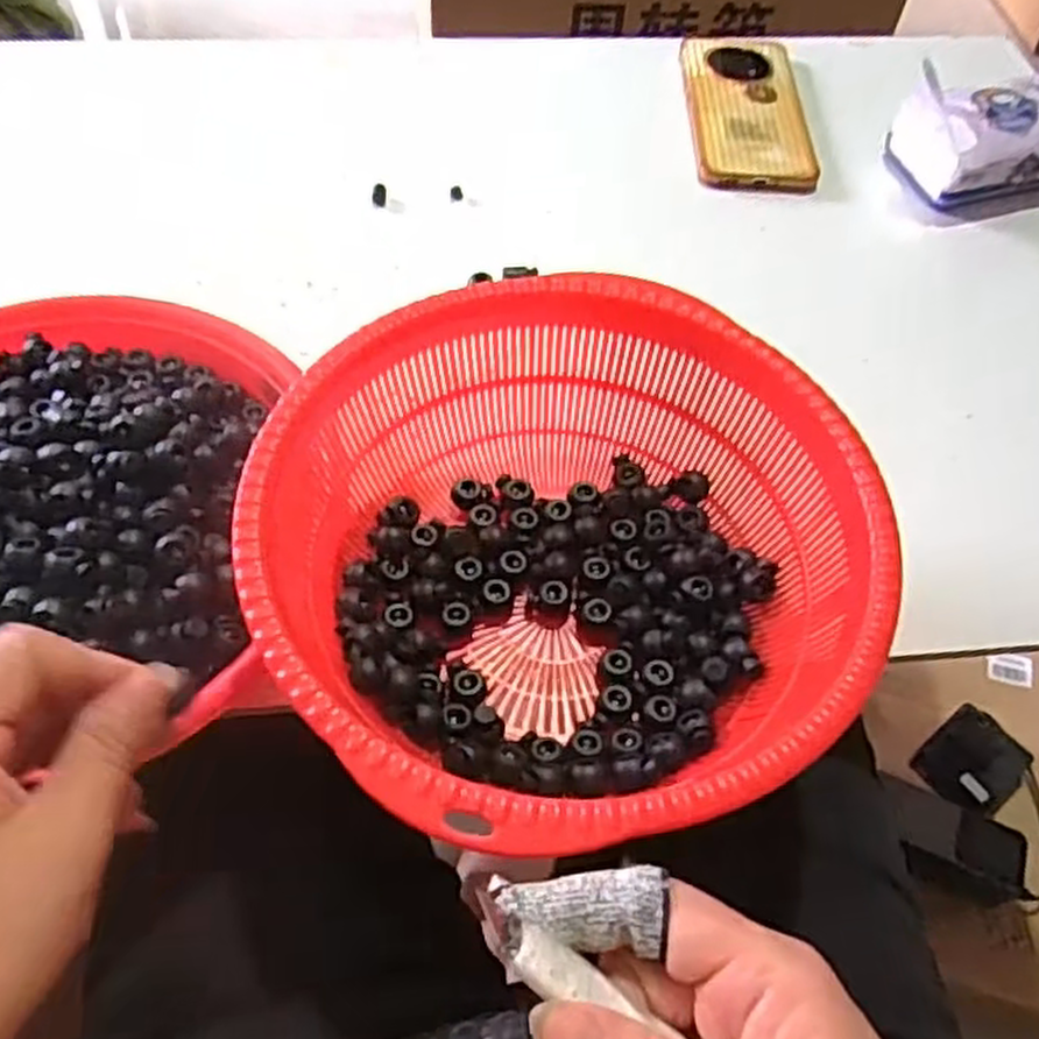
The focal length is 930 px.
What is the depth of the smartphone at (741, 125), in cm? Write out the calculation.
Opposite edges: (749, 39), (749, 190)
Real size parallel to the image plane ≈ 10.4 cm
Size in the image = 190 − 39 = 151 px
Depth = focal length × real size / size in the image = 930 × 10.4 / 151 = 64.1 cm
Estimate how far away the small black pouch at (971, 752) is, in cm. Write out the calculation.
Opposite edges: (936, 729), (1009, 799)
Real size parallel to the image plane ≈ 9.0 cm
Size in the image = √((1009 − 936)² + (799 − 729)²) = 101 px
Depth = focal length × real size / size in the image = 930 × 9.0 / 101 = 82.9 cm
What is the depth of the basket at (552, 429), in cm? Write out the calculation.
Opposite edges: (234, 563), (903, 568)
Real size parallel to the image plane ≈ 26.7 cm
Size in the image = √((903 − 234)² + (568 − 563)²) = 669 px
Depth = focal length × real size / size in the image = 930 × 26.7 / 669 = 37.1 cm
